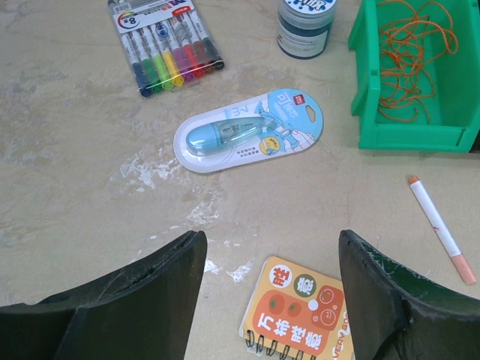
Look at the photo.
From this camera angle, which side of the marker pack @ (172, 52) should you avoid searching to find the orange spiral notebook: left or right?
left
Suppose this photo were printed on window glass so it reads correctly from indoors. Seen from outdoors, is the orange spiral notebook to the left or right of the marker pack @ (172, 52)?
left
